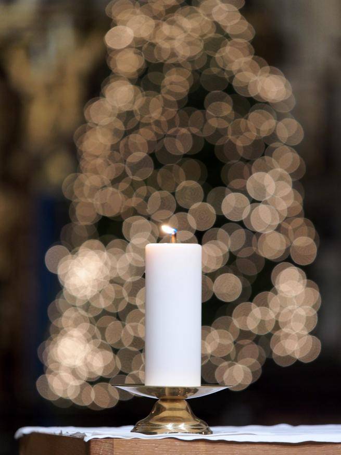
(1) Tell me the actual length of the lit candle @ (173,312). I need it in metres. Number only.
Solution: 0.20
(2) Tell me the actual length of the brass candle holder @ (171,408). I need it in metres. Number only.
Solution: 0.15
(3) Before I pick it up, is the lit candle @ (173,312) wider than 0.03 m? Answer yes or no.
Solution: yes
